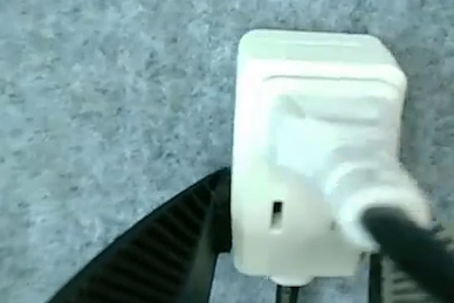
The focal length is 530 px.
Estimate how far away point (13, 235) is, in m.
0.115
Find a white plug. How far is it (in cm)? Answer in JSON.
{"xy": [321, 96], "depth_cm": 9.1}
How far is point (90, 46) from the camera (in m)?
0.099
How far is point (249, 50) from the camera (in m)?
0.095
